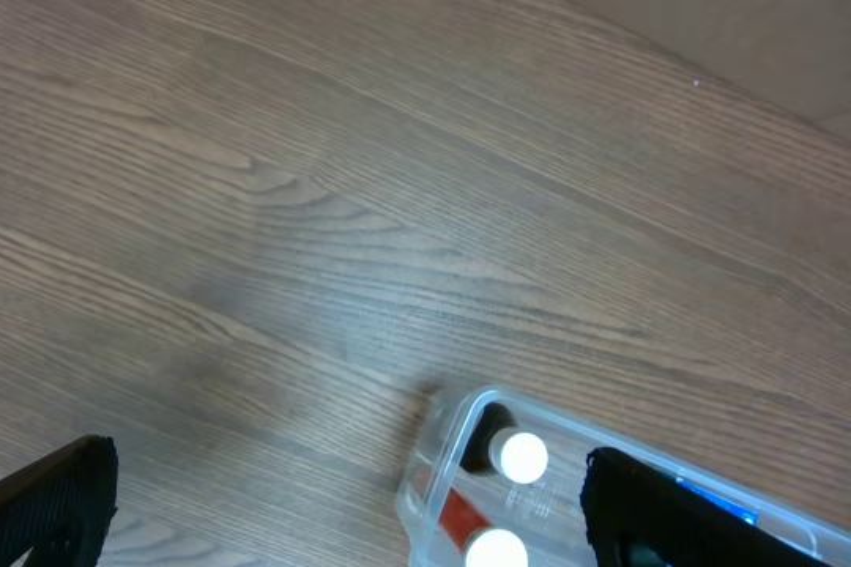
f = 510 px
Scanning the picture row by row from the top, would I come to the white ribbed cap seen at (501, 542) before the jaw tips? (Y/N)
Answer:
N
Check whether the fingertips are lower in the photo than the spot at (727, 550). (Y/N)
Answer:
N
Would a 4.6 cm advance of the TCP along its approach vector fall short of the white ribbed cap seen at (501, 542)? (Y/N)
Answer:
Y
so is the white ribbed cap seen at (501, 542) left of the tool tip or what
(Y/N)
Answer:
N
